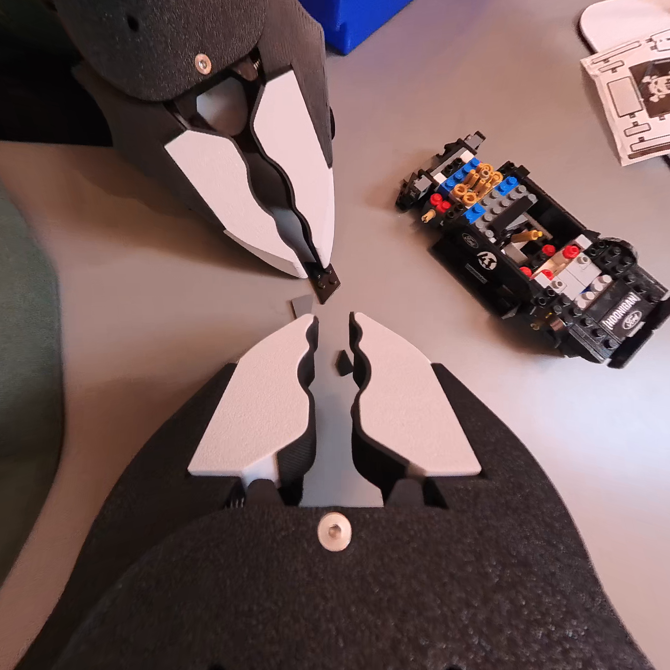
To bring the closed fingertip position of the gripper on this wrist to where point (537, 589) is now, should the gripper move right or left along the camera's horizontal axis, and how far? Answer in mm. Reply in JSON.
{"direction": "right", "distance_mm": 31}

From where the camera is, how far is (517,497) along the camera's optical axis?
5.8cm

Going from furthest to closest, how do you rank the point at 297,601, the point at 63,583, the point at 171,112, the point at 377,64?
the point at 377,64, the point at 63,583, the point at 171,112, the point at 297,601

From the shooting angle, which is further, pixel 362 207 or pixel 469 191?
pixel 362 207

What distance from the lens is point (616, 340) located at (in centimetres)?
15.5

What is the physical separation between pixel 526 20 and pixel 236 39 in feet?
0.962

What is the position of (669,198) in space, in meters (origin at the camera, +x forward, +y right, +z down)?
(0.208, 0.248, -0.101)

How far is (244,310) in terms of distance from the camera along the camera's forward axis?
0.591 ft

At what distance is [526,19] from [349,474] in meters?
0.396

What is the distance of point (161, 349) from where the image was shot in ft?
0.566

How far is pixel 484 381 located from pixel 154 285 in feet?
0.717

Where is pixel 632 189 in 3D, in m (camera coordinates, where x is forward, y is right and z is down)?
(0.209, 0.222, -0.108)

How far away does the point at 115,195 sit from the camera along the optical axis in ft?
0.638

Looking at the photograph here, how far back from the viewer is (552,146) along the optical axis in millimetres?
216

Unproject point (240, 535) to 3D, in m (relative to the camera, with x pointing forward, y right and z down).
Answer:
(0.049, -0.016, 0.035)

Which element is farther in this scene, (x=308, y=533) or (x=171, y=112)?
(x=171, y=112)

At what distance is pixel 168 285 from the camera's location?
0.596 ft

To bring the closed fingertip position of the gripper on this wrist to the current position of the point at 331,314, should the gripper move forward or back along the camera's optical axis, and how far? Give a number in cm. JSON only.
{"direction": "forward", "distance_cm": 3.7}

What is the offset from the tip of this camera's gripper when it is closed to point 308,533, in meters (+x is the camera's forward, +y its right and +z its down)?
(-0.095, -0.004, 0.043)

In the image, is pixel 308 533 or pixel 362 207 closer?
pixel 308 533

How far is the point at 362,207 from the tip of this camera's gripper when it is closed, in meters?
0.101

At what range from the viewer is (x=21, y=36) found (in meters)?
0.180

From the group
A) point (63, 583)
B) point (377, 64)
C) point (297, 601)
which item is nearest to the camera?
point (297, 601)

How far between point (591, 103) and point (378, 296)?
243 millimetres

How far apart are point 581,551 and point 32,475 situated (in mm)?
225

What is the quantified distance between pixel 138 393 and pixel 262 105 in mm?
165

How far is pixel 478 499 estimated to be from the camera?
58mm
